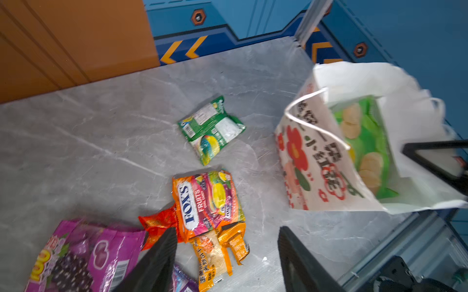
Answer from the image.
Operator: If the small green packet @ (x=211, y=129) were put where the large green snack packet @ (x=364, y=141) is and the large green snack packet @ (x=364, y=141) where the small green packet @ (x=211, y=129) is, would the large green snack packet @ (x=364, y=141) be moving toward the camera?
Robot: No.
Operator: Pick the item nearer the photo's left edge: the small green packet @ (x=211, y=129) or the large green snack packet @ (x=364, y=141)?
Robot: The small green packet.
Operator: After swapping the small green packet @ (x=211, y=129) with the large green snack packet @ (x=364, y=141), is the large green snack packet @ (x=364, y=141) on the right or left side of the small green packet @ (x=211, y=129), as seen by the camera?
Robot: Left.
